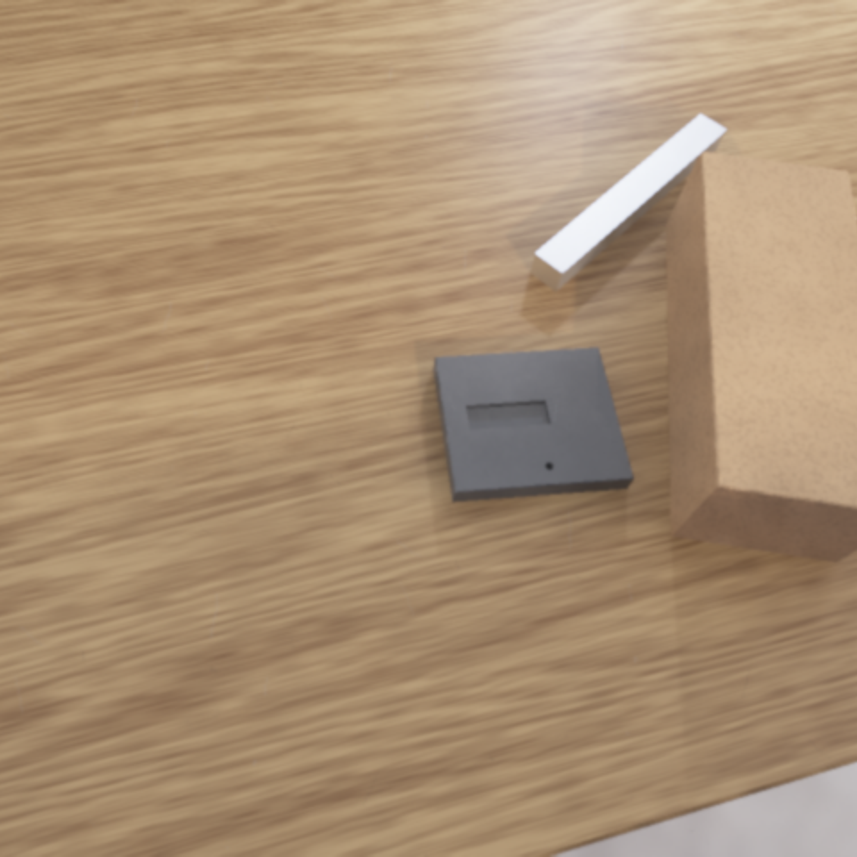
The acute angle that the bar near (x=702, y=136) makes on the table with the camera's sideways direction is 47°.
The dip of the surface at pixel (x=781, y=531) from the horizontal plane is 90°.
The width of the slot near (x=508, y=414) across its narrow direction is 0.014 meters.
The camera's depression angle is 61°.
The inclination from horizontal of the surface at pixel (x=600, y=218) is 0°.
